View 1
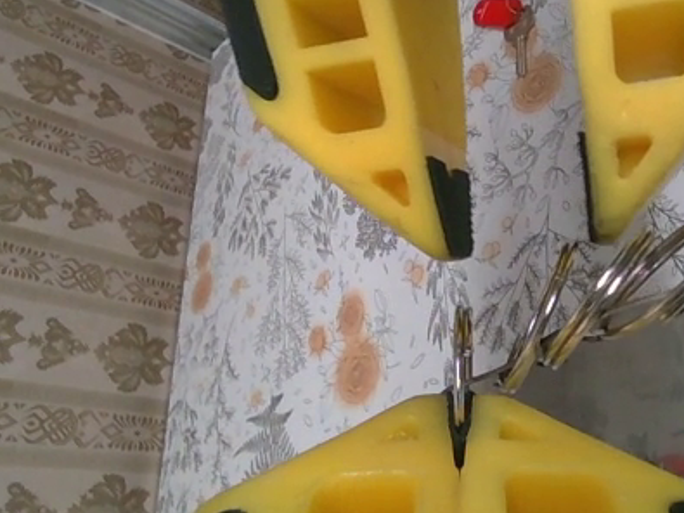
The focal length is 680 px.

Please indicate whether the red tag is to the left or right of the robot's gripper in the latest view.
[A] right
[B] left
[A] right
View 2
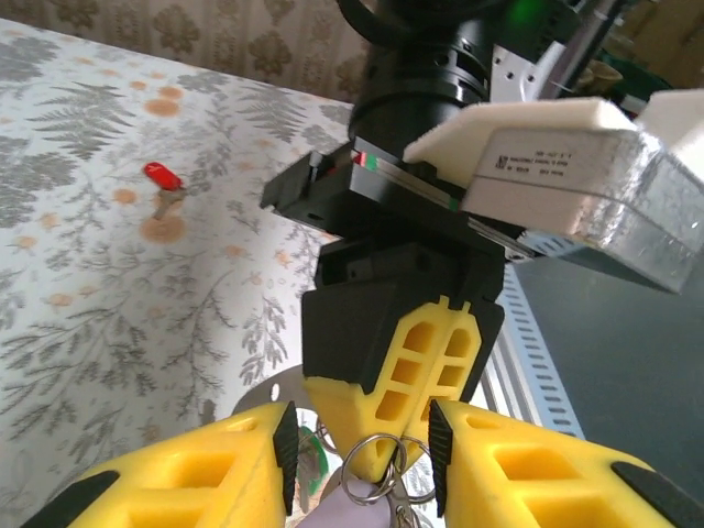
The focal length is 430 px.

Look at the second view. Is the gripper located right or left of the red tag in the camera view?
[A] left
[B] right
[B] right
